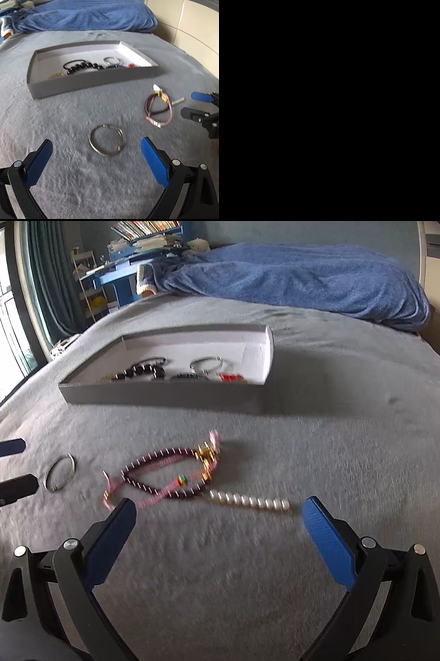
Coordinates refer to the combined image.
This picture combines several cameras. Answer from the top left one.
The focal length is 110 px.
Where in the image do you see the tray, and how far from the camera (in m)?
(89, 82), 0.203 m

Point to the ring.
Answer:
[106,139]

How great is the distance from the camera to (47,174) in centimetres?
10.2

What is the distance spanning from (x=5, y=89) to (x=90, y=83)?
0.20 metres

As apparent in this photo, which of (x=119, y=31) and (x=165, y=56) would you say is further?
(x=119, y=31)

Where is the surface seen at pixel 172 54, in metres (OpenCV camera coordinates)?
(0.379, -0.315, 0.525)

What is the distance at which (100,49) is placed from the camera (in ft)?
1.13

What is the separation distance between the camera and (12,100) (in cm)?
16.0

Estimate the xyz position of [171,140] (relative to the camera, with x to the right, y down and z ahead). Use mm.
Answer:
(101, 49, 159)

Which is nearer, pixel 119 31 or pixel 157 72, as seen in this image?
pixel 157 72

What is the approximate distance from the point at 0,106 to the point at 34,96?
89 millimetres

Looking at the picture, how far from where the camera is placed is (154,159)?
82mm

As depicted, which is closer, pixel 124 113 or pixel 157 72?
pixel 124 113

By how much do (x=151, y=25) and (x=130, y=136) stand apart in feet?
3.50

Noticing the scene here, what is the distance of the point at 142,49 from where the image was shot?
45.1 centimetres

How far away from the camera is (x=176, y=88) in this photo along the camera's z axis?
0.27 m

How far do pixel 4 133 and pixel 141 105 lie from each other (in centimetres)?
24.3

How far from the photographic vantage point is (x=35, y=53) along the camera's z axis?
23.6 cm

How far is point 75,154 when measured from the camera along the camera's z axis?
0.13m
